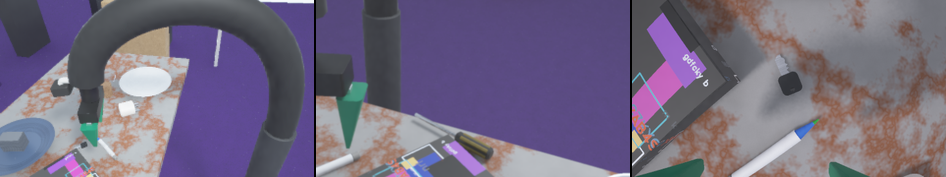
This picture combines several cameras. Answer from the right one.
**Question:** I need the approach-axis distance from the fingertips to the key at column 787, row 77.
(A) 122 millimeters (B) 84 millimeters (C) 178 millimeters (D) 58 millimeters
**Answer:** (D)

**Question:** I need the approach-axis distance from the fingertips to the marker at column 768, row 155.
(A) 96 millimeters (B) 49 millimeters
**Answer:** (B)

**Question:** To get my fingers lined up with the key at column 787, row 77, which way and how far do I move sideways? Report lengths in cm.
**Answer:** 1.6 centimeters to the right

